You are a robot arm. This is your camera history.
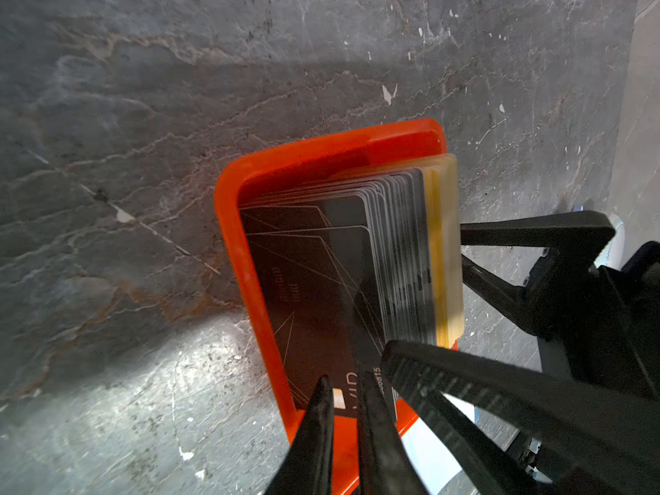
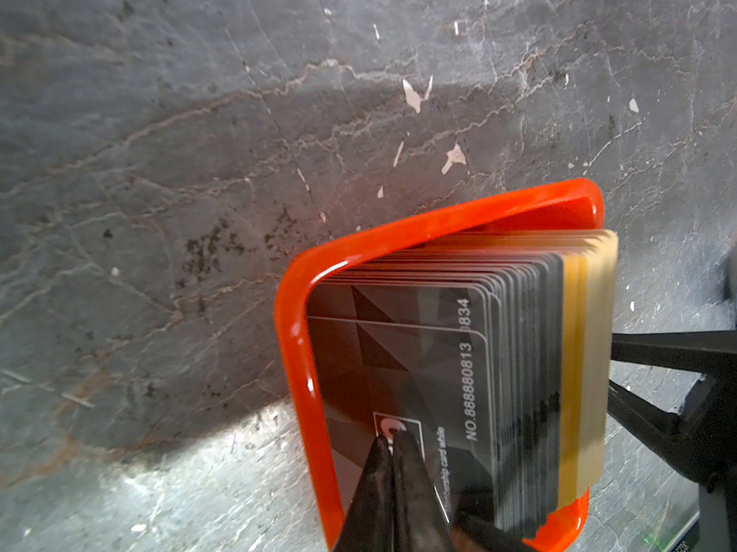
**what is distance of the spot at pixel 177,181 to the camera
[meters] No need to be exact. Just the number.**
0.09

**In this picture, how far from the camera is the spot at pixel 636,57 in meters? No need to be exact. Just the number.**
0.15

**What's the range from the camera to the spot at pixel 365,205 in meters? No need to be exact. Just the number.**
0.11

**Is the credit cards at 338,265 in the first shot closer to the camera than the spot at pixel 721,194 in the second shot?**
yes

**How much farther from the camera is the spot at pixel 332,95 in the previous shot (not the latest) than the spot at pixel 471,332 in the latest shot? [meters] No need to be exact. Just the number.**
0.04

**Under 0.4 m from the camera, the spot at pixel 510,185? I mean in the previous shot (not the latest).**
yes

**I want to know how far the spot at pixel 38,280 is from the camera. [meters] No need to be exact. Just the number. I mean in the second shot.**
0.08

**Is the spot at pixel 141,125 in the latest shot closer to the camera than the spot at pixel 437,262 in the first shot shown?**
yes

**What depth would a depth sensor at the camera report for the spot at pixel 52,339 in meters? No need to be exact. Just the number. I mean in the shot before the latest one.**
0.09

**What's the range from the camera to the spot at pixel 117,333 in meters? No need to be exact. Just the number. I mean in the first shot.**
0.10

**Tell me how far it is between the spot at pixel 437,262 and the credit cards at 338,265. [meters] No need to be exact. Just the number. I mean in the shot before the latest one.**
0.05

